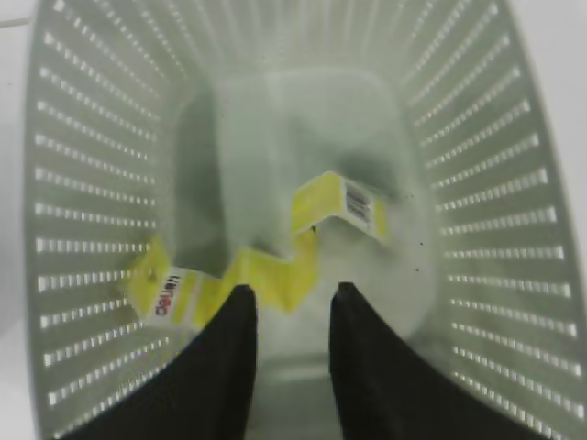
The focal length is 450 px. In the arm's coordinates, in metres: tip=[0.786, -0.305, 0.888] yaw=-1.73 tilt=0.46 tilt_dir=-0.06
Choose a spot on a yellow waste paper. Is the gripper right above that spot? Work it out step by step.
Yellow waste paper: pixel (267, 274)
Spot straight below the gripper: (297, 263)
Error right in the image ~ -0.014 m
Error up in the image ~ -0.004 m
Image right, in the arm's axes = (cos(yaw), sin(yaw)) = (cos(-1.73), sin(-1.73)) = (-0.159, -0.987)
Image up, in the arm's axes = (-sin(yaw), cos(yaw)) = (0.987, -0.159)
Move = error right * image right + error up * image up = -0.014 * (-0.159, -0.987) + (-0.004) * (0.987, -0.159) = (-0.002, 0.014) m
Goal = tip + move = (0.786, -0.305) + (-0.002, 0.014) = (0.784, -0.291) m
Length of the move = sqrt((-0.002)**2 + 0.014**2) = 0.014 m
Lined up (within 0.02 m)? 0.014 < 0.02, so yes
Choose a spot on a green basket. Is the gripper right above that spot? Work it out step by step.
Green basket: pixel (92, 184)
Spot straight below the gripper: (297, 263)
Error right in the image ~ -0.080 m
Error up in the image ~ 0.035 m
Image right, in the arm's axes = (cos(yaw), sin(yaw)) = (cos(-1.73), sin(-1.73)) = (-0.159, -0.987)
Image up, in the arm's axes = (-sin(yaw), cos(yaw)) = (0.987, -0.159)
Move = error right * image right + error up * image up = -0.080 * (-0.159, -0.987) + 0.035 * (0.987, -0.159) = (0.047, 0.073) m
Goal = tip + move = (0.786, -0.305) + (0.047, 0.073) = (0.833, -0.232) m
Length of the move = sqrt(0.047**2 + 0.073**2) = 0.087 m
Lined up (within 0.02 m)? 0.087 >= 0.02, so no
